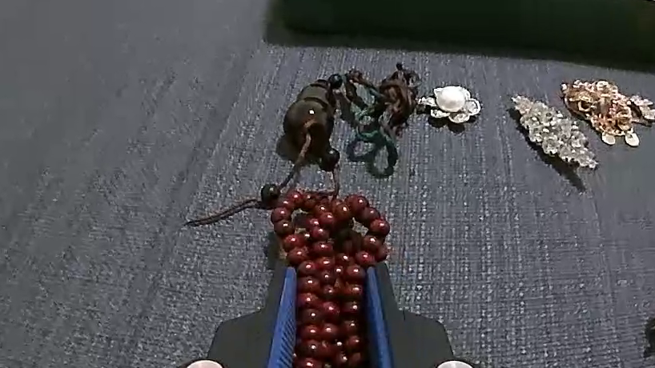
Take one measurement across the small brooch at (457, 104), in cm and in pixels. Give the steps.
True size ≈ 2.2 cm
Edges: (424, 96), (480, 110)
Size in pixels = √((480 − 424)² + (110 − 96)²) = 58 px
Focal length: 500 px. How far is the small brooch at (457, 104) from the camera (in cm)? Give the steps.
Distance = focal length × true size / size in pixels = 500 × 2.2 / 58 = 19.0 cm
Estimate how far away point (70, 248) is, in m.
0.14
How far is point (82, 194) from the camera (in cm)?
15.0
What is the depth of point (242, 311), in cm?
12.6
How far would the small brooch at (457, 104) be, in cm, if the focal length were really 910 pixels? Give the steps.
Distance = focal length × true size / size in pixels = 910 × 2.2 / 58 = 34.5 cm
